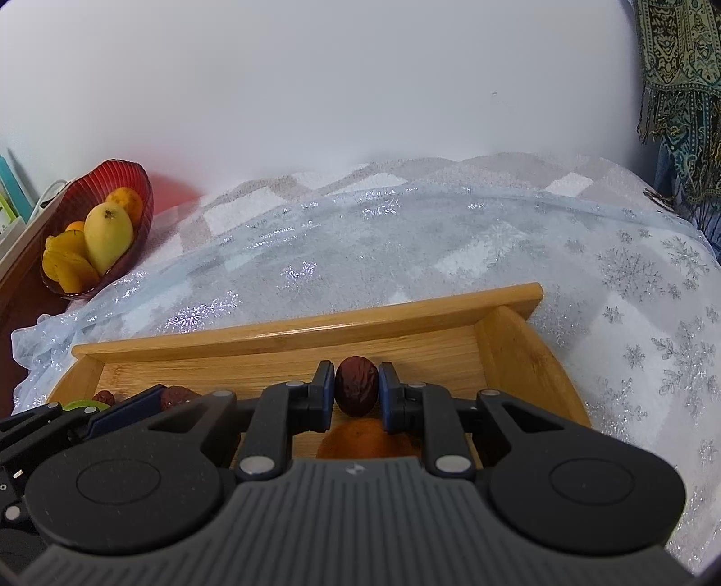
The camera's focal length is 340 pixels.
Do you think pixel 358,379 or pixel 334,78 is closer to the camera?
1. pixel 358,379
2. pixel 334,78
1
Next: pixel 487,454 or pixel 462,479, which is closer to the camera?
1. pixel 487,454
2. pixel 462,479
2
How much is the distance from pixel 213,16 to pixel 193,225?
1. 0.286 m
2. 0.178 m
1
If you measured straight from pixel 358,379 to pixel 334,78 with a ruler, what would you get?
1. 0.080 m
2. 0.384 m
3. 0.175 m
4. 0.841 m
2
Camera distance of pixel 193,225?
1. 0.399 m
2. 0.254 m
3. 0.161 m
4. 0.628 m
1
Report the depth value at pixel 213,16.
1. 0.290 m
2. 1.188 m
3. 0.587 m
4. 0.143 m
1
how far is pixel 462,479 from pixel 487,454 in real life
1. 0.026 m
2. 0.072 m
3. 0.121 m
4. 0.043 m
1
